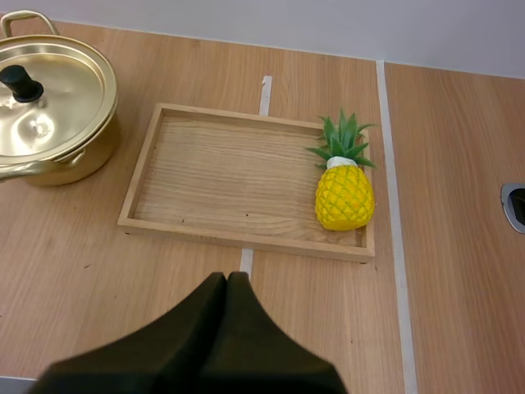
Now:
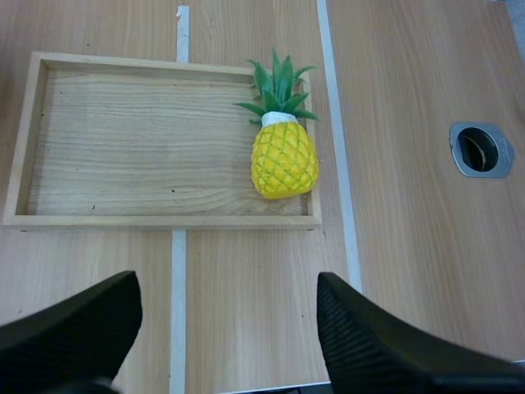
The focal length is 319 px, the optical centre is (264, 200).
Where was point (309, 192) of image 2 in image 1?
[364, 227]
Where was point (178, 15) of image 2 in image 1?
[263, 82]
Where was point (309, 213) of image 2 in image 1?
[363, 246]
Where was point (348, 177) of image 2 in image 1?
[400, 221]
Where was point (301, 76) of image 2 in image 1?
[362, 132]
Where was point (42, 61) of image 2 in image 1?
[162, 109]
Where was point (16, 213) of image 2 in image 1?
[128, 217]
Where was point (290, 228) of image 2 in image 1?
[345, 259]
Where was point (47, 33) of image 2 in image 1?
[165, 91]
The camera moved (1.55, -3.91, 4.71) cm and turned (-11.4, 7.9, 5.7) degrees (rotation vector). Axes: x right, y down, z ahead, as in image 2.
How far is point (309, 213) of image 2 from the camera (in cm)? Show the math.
Match in image 1: (363, 246)
Lens distortion: small
Without the rotation = (363, 246) rotated by (11.4, -7.9, -5.7) degrees = (317, 174)
Shift in y = 174 - 213 = -39 px
Pixels from centre = 174 - 200 = -26 px
Depth = (focal length * move down - pixels from centre * move ahead) / shift = (319 * (-3.91) - (-26) * 4.71) / (-39) = (-1247.29 - (-122.46)) / (-39) = -1124.83 / (-39) = 28.8 cm
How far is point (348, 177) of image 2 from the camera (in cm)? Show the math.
Match in image 1: (400, 221)
Lens distortion: small
Without the rotation = (400, 221) rotated by (11.4, -7.9, -5.7) degrees = (350, 147)
Shift in y = 147 - 177 = -30 px
Pixels from centre = 147 - 200 = -53 px
Depth = (focal length * move down - pixels from centre * move ahead) / shift = (319 * (-3.91) - (-53) * 4.71) / (-30) = (-1247.29 - (-249.63)) / (-30) = -997.66 / (-30) = 33.3 cm
